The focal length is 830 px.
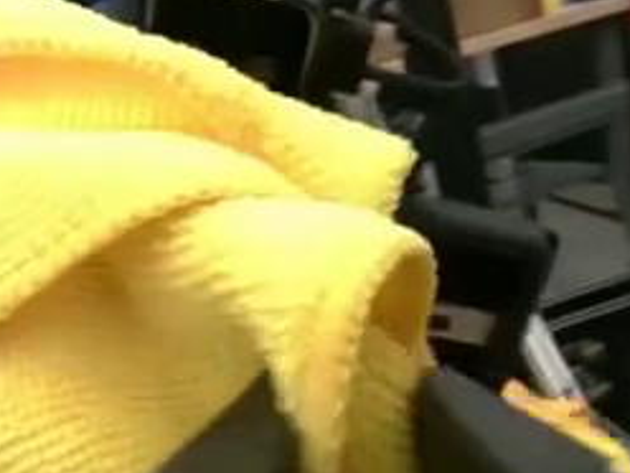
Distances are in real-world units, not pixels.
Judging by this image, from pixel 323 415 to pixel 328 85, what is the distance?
15.3 cm

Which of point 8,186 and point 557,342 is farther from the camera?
point 557,342

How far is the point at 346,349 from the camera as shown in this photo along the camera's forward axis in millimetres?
92

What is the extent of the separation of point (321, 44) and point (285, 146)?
3.65 inches

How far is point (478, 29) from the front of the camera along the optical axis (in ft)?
9.973

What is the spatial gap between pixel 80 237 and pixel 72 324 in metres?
0.011

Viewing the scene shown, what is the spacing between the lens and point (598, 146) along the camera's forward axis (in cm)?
355.6

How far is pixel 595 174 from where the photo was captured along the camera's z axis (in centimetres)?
356.8

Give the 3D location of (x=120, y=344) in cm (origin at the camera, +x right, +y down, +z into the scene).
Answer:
(-2.4, 1.3, 10.1)

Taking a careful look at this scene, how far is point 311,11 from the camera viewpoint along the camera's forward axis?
0.220 meters

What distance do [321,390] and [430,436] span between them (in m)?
0.015

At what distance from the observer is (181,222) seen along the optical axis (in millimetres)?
101

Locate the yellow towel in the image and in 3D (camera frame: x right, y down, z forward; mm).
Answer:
[336,357], at (2, 13, 91)

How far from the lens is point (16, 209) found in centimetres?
10.3

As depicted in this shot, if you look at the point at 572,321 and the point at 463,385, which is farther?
the point at 572,321

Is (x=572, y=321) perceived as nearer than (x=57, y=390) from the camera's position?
No

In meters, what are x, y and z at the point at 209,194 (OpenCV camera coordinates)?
(-0.013, -0.005, 0.103)

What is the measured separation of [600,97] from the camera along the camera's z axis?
10.904ft
